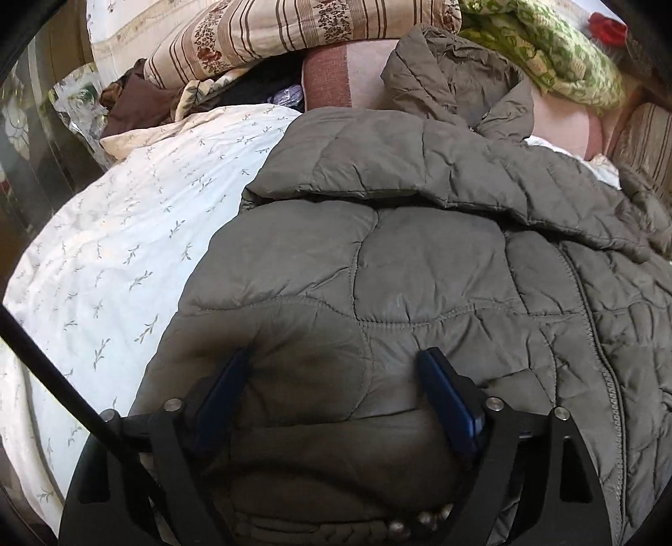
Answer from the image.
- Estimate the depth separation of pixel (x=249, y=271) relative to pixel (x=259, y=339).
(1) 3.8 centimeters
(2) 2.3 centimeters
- 2
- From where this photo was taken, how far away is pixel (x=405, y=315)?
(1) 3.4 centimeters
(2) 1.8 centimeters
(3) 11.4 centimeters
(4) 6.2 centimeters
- 3
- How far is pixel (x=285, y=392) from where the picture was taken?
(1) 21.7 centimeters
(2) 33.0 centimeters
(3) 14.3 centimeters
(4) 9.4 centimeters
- 4
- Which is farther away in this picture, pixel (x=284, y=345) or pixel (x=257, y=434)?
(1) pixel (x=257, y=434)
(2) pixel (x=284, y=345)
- 2
